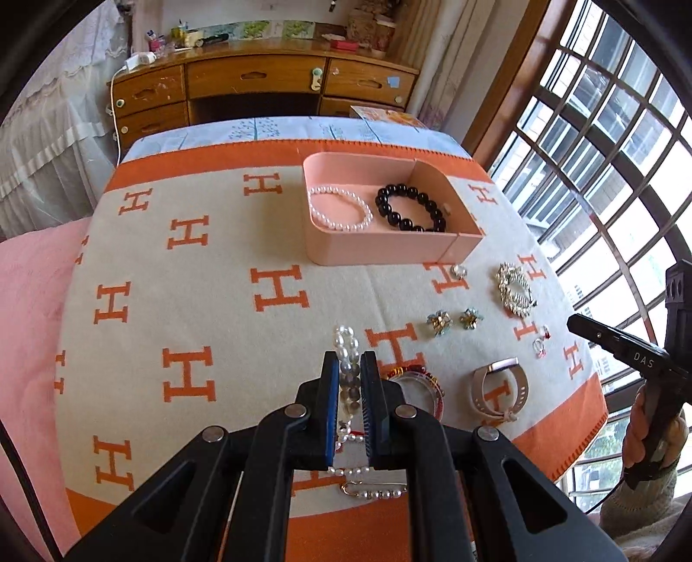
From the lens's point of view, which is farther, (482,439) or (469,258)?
(469,258)

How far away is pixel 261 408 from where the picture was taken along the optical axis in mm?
177

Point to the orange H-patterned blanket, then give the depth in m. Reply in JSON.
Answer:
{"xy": [195, 267], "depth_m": 0.224}

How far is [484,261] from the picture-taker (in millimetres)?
302

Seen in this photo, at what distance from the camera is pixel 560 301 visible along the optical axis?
11.93 inches

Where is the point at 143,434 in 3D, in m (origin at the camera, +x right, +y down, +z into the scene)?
(-0.158, 0.111, 0.142)

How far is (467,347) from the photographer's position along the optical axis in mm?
236

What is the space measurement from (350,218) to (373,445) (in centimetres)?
25.1

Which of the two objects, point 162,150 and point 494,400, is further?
point 162,150

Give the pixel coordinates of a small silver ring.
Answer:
[459, 272]

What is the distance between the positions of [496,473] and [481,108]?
40.21 inches

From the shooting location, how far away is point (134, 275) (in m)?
0.205

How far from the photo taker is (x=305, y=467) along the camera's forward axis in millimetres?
67

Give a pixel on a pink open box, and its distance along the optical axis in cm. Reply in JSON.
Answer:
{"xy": [463, 235], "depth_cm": 24.1}

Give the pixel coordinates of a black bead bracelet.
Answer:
(410, 208)

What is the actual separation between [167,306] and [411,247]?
0.769 feet

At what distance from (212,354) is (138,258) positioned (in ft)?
0.459

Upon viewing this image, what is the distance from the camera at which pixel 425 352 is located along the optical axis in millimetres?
225

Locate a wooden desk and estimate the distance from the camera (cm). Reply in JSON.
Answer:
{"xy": [260, 86], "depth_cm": 69.1}

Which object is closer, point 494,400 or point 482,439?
point 482,439

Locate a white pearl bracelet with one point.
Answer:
(341, 208)

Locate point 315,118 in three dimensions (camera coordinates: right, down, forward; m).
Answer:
(-0.055, -0.331, 0.422)

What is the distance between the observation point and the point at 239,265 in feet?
0.768
